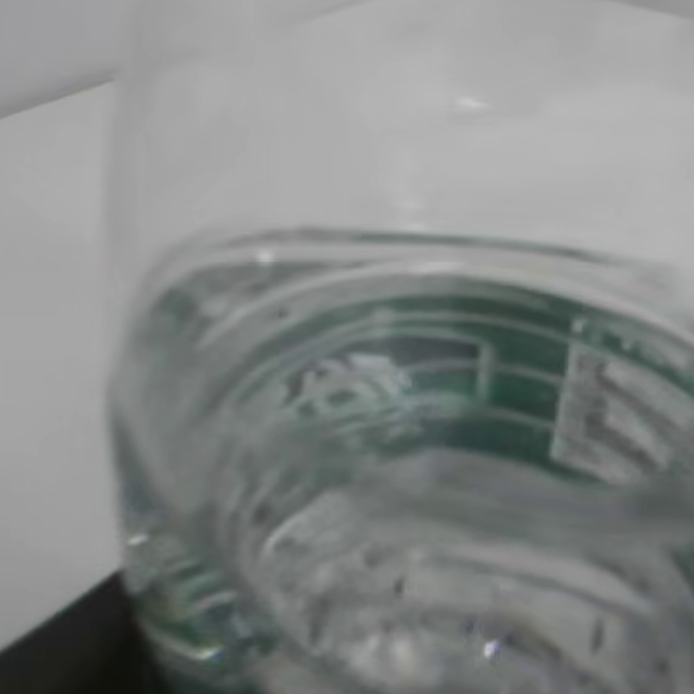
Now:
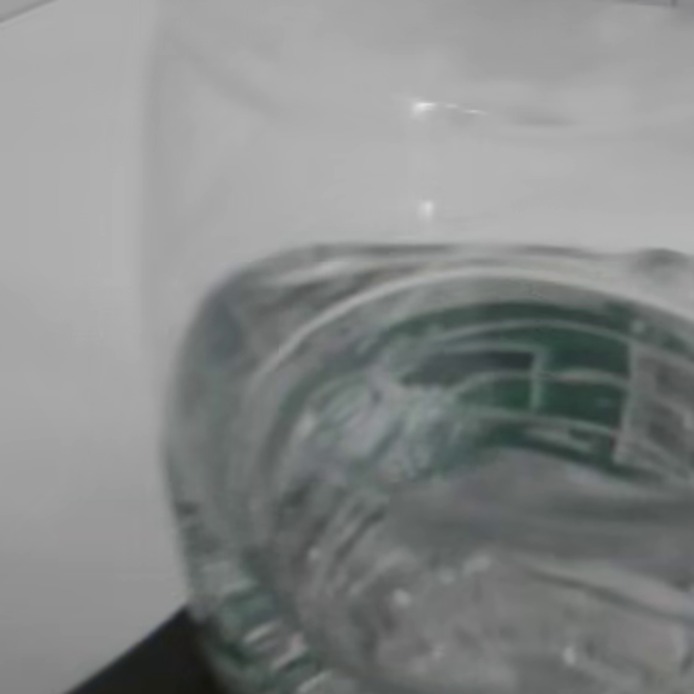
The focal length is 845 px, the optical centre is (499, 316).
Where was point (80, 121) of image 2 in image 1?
[430, 86]
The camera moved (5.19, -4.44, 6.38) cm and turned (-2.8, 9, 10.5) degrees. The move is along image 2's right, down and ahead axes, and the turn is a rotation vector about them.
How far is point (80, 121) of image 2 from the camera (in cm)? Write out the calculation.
In image 1: (430, 86)
Lens distortion: small
Without the rotation = (430, 86) rotated by (2.8, -9, -10.5) degrees = (245, 63)
Shift in x = 245 - 80 = 165 px
Pixels from centre = 245 - 499 = -254 px
Depth = (focal length * move right - pixels from centre * move ahead) / shift = (845 * 5.19 - (-254) * 6.38) / 165 = (4385.55 - (-1620.52)) / 165 = 6006.07 / 165 = 36.4 cm
